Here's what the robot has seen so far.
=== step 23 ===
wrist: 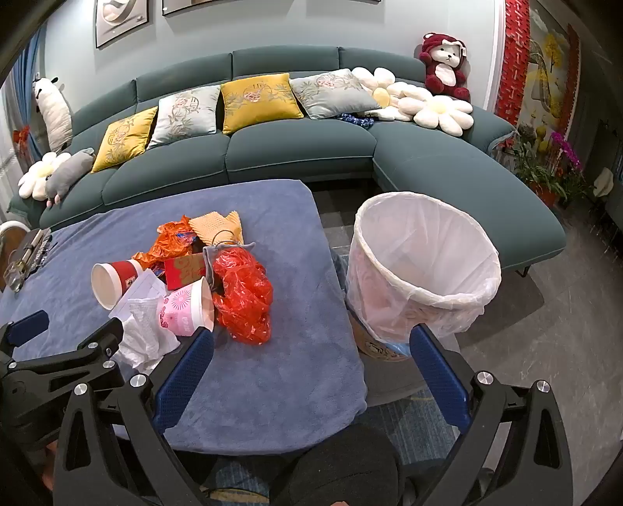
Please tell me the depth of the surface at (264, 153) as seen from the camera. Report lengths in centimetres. 96.1 cm
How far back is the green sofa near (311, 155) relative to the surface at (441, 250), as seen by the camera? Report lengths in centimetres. 56.0 cm
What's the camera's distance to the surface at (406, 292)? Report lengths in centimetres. 25.7 cm
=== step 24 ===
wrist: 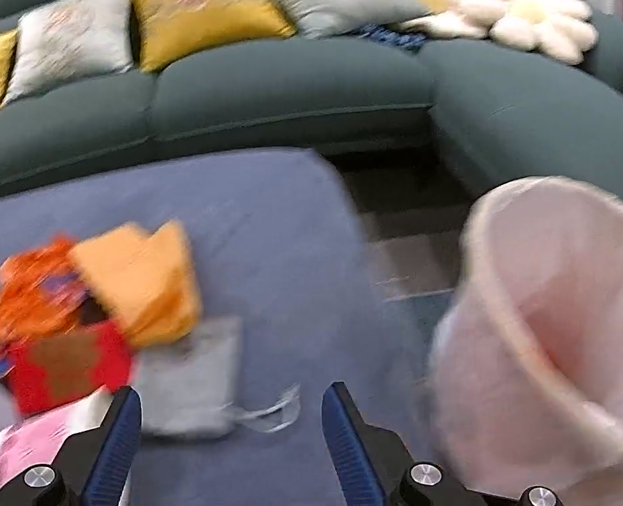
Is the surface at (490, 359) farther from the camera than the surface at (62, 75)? no
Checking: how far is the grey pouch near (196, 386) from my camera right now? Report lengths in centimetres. 25.7 cm
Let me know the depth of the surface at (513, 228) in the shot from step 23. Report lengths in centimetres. 58.2 cm
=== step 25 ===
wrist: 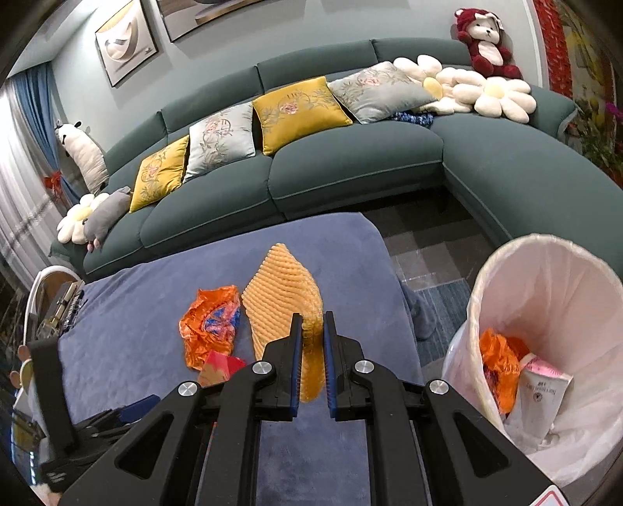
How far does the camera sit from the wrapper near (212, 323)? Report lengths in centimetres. 30.3 cm
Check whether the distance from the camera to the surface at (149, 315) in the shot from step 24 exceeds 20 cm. yes
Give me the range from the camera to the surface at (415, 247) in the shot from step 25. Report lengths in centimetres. 92.0 cm
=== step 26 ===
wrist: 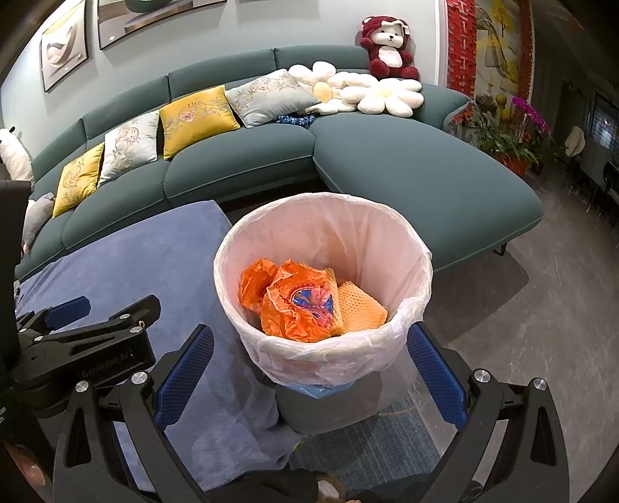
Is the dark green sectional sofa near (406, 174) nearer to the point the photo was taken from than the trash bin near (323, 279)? no
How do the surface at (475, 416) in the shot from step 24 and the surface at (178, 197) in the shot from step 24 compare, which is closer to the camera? the surface at (475, 416) in the shot from step 24
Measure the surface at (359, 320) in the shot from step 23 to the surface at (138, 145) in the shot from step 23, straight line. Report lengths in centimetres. 145.7 cm
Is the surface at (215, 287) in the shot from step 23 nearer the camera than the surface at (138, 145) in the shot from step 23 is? yes
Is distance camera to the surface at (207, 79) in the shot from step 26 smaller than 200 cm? yes
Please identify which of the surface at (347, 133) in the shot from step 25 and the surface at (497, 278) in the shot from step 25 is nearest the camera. the surface at (497, 278) in the shot from step 25
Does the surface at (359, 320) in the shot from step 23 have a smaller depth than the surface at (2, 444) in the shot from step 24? no
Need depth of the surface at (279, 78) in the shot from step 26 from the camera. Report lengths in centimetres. 106.4 cm
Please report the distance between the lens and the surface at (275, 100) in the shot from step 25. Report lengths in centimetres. 102.4 cm
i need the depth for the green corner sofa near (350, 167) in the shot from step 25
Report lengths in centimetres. 81.2 cm
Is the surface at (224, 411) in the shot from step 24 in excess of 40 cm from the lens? no
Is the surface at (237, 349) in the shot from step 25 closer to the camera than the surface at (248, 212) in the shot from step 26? yes
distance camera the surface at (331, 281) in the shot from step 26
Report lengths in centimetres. 34.6 cm
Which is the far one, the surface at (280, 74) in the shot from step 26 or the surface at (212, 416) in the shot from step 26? the surface at (280, 74) in the shot from step 26
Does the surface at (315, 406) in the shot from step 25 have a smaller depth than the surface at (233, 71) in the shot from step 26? yes
